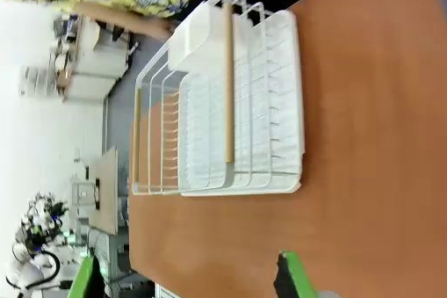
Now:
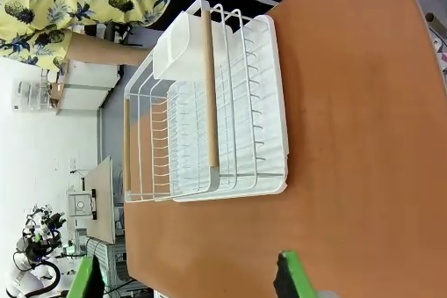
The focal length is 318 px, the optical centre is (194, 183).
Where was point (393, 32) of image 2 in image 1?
[417, 36]
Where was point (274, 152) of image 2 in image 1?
[289, 150]
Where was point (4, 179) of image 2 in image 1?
[8, 165]
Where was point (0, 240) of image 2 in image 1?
[1, 226]
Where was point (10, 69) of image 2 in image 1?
[17, 54]
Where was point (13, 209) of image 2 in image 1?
[15, 195]
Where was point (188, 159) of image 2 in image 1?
[198, 153]
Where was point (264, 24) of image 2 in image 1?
[285, 19]
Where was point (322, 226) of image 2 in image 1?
[336, 228]
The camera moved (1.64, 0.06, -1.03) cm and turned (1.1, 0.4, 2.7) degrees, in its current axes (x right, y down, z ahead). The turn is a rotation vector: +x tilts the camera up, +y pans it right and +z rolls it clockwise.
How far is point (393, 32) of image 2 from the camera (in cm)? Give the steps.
In image 1: (417, 36)
Lens distortion: too large to triangulate
Depth: about 30.8 cm
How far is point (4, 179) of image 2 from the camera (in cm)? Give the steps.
In image 1: (8, 165)
Lens distortion: too large to triangulate
Depth: about 335.7 cm
